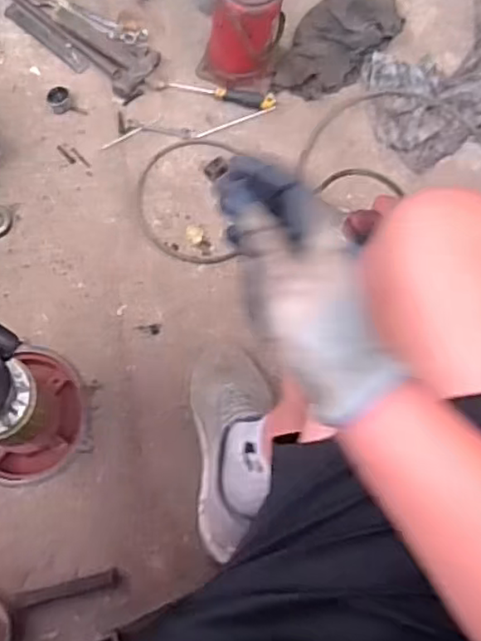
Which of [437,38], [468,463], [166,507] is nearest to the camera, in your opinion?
[468,463]

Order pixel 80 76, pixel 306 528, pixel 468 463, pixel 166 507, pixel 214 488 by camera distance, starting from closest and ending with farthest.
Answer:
pixel 468 463
pixel 306 528
pixel 214 488
pixel 166 507
pixel 80 76

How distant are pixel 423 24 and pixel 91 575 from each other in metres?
1.261

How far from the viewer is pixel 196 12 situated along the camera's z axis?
4.055 ft

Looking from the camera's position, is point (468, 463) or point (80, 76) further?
point (80, 76)

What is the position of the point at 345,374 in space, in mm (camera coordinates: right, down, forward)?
(60, 28, 401)

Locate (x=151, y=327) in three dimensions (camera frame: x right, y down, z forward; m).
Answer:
(-0.152, 0.007, 1.037)

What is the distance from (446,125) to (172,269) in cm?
63.7

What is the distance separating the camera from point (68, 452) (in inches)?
31.37

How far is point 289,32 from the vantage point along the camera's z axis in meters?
1.287

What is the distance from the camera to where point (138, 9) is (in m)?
1.239

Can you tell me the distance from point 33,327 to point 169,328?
22.5cm

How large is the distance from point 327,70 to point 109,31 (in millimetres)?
460

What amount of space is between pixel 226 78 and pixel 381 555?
0.925m

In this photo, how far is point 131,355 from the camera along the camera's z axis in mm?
1021

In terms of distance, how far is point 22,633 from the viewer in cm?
89.3

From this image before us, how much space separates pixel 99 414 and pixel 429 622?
618 mm

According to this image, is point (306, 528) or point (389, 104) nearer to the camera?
point (306, 528)

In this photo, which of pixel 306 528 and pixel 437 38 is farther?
pixel 437 38

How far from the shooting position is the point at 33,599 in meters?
0.902

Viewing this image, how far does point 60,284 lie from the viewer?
41.20 inches

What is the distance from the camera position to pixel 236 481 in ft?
2.753

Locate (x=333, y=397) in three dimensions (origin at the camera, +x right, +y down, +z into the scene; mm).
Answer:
(53, 43, 404)
